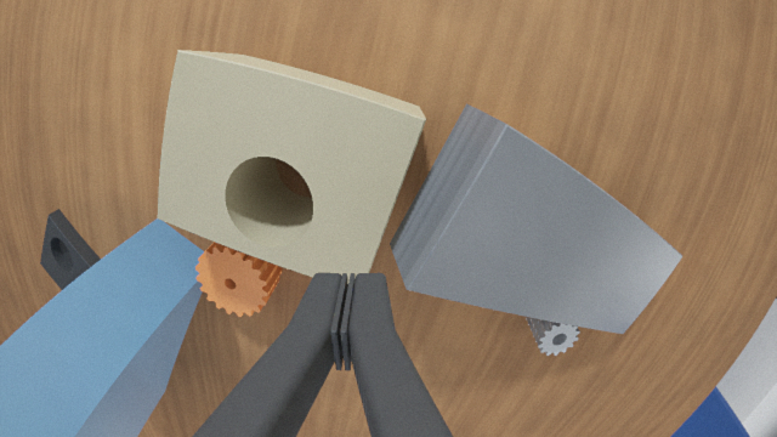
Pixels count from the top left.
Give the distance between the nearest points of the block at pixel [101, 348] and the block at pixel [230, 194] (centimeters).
4.3 cm.

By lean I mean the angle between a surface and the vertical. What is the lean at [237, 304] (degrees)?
90°.

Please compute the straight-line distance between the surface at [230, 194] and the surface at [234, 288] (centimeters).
6.4 cm.

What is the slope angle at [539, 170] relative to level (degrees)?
16°.

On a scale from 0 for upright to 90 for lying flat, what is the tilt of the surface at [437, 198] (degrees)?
16°.

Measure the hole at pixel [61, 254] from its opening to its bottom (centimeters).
0.9 cm.

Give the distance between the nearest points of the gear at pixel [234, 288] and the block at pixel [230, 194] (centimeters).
2.0 cm.

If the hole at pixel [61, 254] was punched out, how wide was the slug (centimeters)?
2.8 cm.

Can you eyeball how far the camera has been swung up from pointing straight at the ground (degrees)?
23°.

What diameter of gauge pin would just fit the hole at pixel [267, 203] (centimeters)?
3.1 cm.

